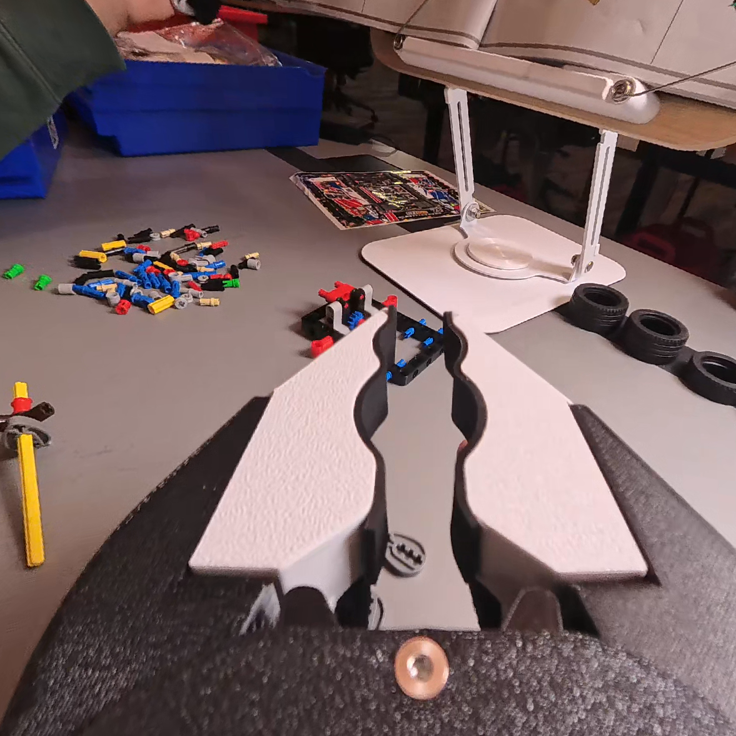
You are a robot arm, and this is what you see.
Measured from the camera, the farther of the spot at pixel 70,401 and the spot at pixel 578,482 is the spot at pixel 70,401.
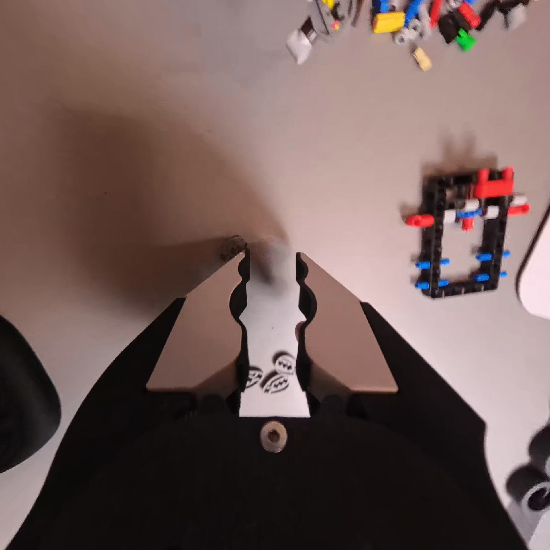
Measured from the camera, the farther of the spot at pixel 322,143 and the spot at pixel 480,318 is the spot at pixel 480,318.
